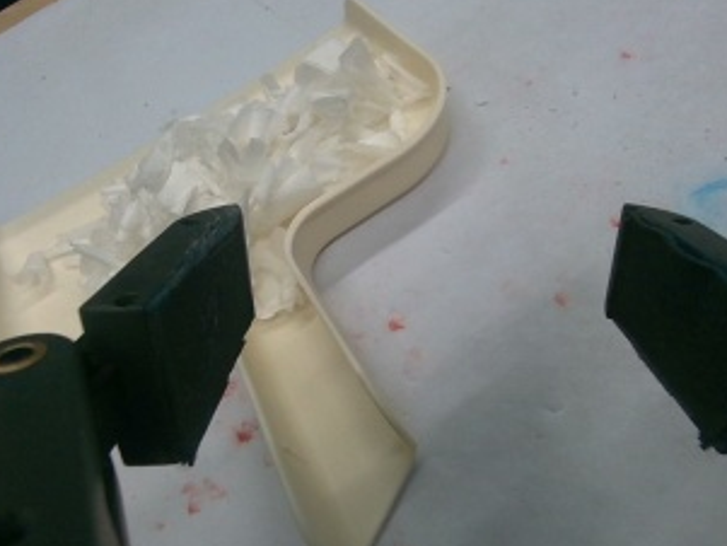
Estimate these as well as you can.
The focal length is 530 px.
The point at (431, 380) is how far from the camera? Answer: 136 mm
Measure how far the point at (431, 380) and the point at (443, 395) are from each other. Answer: 5 mm
For the log: distance between the point at (131, 206) and the point at (563, 131)? Answer: 140 mm
Can you tell how far the point at (443, 395) is from the camera? Answer: 133 mm
Is it more than 80 mm from the camera to the point at (720, 18)? Return a boolean. Answer: true
Need depth of the point at (617, 56) from the camera. Answer: 176 mm
I'd like to know how much farther the point at (192, 64) is than the point at (563, 131) from where the camera is. Answer: 88 mm
Can you tell how far the point at (131, 206) is from the camera? Answer: 169 mm
